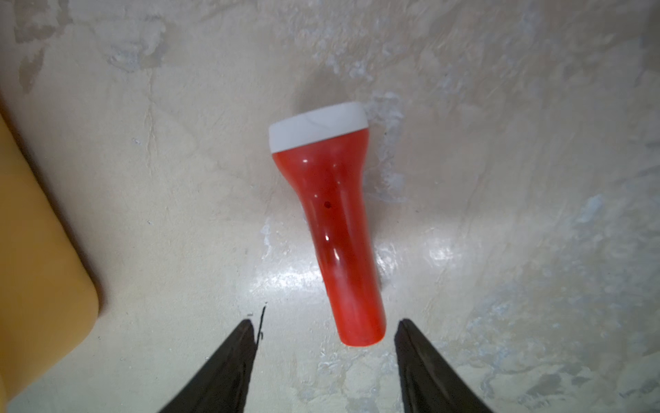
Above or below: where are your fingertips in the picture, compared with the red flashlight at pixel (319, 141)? below
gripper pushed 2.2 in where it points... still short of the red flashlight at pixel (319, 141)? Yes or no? no
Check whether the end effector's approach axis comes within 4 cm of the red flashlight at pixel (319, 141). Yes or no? no
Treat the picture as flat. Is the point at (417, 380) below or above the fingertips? below
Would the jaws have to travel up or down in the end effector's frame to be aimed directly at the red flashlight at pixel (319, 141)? up
